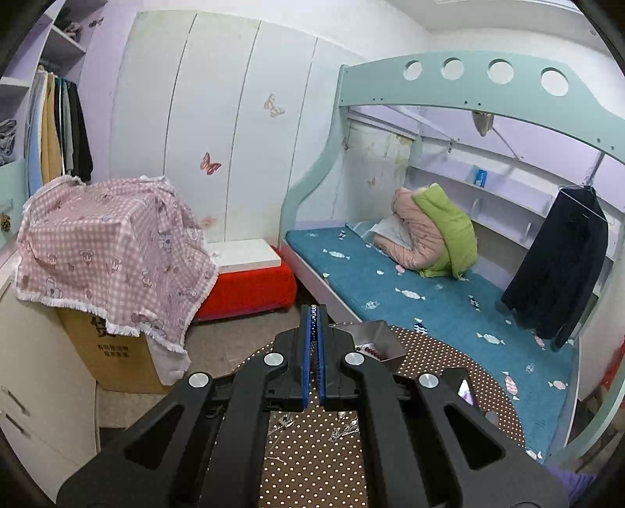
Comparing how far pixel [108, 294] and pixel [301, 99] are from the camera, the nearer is pixel [108, 294].
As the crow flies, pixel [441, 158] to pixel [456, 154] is 0.147 metres.
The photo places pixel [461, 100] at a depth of 0.678 metres.
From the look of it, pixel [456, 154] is 1.573 metres from the camera.
